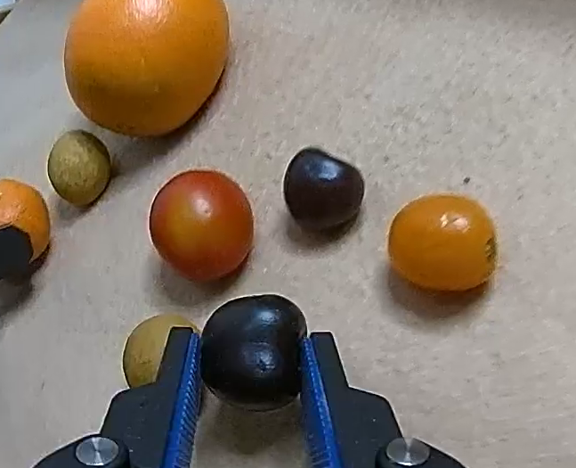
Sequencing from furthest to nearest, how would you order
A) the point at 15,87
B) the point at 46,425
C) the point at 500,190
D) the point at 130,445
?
1. the point at 15,87
2. the point at 46,425
3. the point at 500,190
4. the point at 130,445

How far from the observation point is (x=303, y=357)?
4.59 inches

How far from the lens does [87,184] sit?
20.4 cm

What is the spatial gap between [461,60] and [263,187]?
0.079 m

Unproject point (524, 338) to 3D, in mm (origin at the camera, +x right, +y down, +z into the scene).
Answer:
(57, 25, 123)

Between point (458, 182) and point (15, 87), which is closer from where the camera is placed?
point (458, 182)

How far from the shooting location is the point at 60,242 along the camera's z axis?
20.8 centimetres

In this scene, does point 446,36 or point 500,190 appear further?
point 446,36

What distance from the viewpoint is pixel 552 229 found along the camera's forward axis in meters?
0.132

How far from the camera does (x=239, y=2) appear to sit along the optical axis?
237mm

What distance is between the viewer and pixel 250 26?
0.224m

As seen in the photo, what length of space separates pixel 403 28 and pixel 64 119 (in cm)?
16.7

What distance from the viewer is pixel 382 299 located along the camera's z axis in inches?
5.65

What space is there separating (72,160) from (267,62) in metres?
0.086

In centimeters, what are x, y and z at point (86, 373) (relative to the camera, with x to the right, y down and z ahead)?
(-6.6, 4.7, 17.0)

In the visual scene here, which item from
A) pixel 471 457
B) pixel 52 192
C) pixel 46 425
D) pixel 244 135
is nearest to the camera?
pixel 471 457

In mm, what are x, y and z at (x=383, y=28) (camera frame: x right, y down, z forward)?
(36, -76, 192)

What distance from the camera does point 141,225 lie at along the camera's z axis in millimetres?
194

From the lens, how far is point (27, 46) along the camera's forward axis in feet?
1.046

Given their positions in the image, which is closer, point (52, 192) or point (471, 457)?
point (471, 457)

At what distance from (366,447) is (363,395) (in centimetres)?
1.6

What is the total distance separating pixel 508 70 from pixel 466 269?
76mm

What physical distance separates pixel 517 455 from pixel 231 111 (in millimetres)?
153
